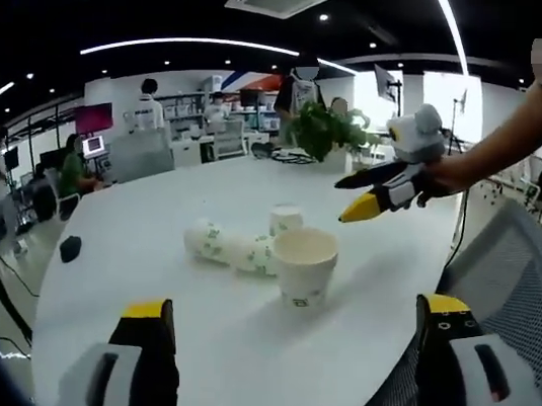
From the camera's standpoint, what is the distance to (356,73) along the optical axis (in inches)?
198.70

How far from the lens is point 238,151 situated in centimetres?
321.6

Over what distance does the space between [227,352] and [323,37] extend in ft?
17.58

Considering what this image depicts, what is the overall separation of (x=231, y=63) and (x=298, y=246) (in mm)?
6277

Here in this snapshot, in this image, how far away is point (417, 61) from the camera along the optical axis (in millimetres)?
3670

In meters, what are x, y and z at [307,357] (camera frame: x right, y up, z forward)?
(0.035, -0.170, 0.188)

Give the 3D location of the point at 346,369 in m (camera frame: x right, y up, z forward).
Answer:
(0.074, -0.178, 0.166)

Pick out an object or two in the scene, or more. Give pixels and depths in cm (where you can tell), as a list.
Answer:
- small inverted cup [286, 219]: 33.3 cm
- mesh chair [517, 292]
- white table [167, 200]: 65.7 cm
- potted plant [327, 130]: 78.2 cm
- upright cup [305, 265]: 19.9 cm

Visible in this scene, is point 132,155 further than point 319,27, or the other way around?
point 319,27

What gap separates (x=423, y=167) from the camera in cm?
22.3

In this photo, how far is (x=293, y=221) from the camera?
0.34 meters

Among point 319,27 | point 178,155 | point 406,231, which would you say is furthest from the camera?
point 319,27

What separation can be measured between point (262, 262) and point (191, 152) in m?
2.86

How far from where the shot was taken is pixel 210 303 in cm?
27.2

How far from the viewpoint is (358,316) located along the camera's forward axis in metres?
0.23

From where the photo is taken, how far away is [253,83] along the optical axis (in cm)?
590.8

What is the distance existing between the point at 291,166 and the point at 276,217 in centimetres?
72.1

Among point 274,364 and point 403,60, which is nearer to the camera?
point 274,364
